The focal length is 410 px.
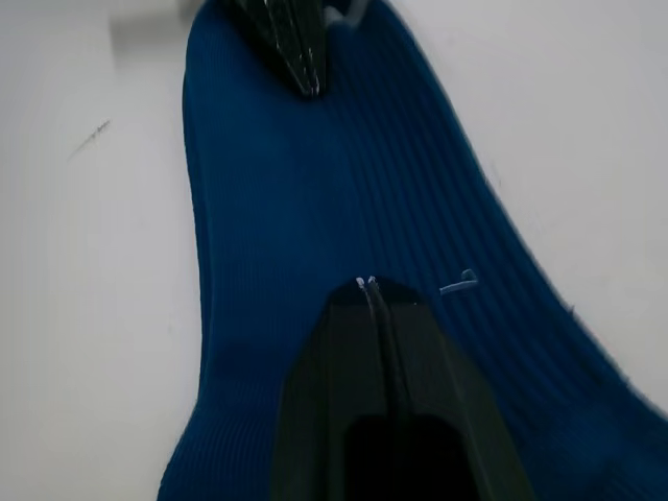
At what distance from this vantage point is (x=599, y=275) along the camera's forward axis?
4.30 inches

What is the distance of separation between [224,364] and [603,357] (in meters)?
0.085

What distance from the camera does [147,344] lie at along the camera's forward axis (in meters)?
0.099

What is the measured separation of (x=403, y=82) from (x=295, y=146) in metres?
0.042

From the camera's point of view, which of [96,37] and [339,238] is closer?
[339,238]

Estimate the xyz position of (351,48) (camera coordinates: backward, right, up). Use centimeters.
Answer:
(-13.2, 0.6, 6.5)

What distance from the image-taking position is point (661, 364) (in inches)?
3.54

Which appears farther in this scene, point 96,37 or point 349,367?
point 96,37

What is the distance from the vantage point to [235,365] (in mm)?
90

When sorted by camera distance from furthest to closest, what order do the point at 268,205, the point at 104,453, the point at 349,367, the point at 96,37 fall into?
the point at 96,37 > the point at 268,205 > the point at 104,453 > the point at 349,367

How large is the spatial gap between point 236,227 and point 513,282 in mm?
71

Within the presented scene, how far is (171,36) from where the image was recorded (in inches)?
6.45

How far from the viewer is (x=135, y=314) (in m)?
0.104

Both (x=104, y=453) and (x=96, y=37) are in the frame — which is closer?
(x=104, y=453)

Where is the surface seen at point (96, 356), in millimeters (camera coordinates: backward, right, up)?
(-99, -57, -26)

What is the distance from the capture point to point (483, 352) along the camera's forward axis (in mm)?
92

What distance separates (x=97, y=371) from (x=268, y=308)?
0.144ft

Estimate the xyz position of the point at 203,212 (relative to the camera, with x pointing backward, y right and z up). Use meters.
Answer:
(-0.115, -0.037, 0.010)

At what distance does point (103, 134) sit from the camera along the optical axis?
0.136m

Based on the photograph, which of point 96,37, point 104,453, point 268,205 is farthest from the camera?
point 96,37

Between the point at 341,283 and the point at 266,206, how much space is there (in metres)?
0.033

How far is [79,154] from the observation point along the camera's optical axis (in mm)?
132
